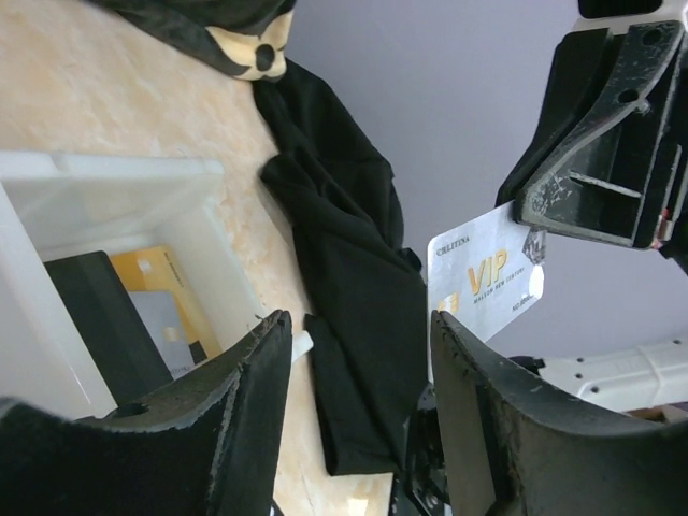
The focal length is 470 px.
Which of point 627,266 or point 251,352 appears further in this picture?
point 627,266

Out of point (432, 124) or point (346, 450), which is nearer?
point (346, 450)

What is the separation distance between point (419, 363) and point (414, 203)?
0.32m

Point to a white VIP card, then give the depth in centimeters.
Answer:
(483, 277), 17.2 centimeters

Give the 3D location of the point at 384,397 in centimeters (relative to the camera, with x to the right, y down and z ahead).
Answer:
(4.0, 13.7, 45.6)

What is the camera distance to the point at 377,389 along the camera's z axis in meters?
0.45

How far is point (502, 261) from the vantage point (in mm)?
180

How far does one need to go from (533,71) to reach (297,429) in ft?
1.85

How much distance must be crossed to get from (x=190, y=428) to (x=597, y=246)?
2.522ft

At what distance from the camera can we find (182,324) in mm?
285

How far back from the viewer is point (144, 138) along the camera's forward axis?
1.155 ft

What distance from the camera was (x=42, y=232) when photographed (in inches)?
8.29

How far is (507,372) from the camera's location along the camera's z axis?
0.10 meters

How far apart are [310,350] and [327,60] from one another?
0.46 meters

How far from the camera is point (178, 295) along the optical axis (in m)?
0.29

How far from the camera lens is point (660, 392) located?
437mm

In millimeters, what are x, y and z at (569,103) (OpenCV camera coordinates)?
(105, -72, 211)
